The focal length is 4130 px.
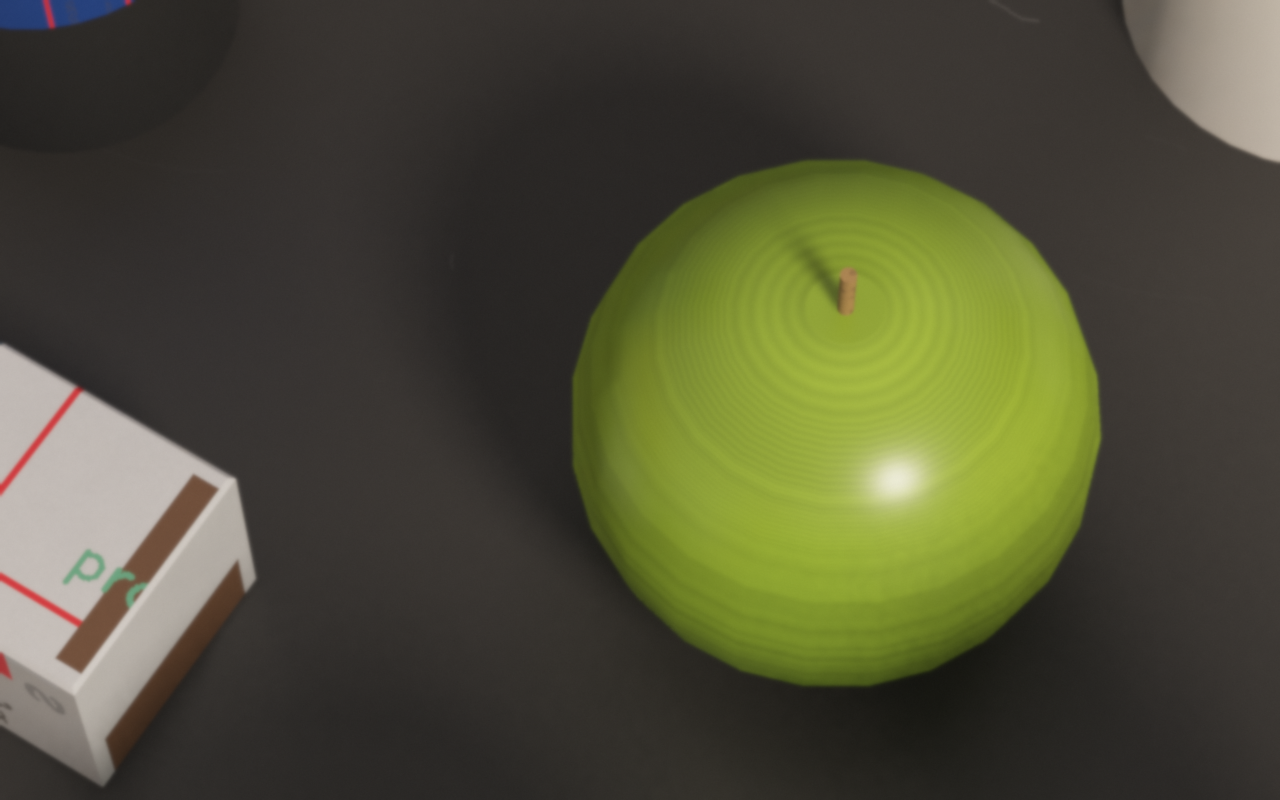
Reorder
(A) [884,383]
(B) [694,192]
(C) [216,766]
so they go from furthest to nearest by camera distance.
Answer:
1. (B) [694,192]
2. (C) [216,766]
3. (A) [884,383]

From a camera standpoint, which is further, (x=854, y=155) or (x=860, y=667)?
(x=854, y=155)

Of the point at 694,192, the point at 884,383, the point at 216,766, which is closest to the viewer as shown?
the point at 884,383

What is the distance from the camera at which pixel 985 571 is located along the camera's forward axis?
24.06 inches

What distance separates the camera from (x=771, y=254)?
61.1 centimetres

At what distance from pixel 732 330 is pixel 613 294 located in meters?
0.03

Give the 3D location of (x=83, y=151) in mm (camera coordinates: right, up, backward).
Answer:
(-95, 42, -703)

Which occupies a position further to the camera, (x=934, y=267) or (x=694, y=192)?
(x=694, y=192)

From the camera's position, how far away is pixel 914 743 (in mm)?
654

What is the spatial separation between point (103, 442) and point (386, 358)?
0.216ft

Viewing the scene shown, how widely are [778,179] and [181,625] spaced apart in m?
0.12

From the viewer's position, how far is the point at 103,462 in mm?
633

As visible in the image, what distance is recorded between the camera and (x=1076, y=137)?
70.4 centimetres

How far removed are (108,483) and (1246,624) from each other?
0.18 meters

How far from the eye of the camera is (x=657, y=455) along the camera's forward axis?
60.9cm

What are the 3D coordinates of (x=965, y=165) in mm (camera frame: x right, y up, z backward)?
(55, 40, -702)

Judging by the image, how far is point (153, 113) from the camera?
70.1cm

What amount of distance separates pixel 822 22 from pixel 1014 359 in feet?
0.41

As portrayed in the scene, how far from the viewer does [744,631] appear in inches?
24.25

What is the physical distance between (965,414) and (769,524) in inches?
1.29

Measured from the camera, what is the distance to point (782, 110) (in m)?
0.71

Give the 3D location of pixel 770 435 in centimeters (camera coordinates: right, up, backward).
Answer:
(1.9, -0.5, -60.0)
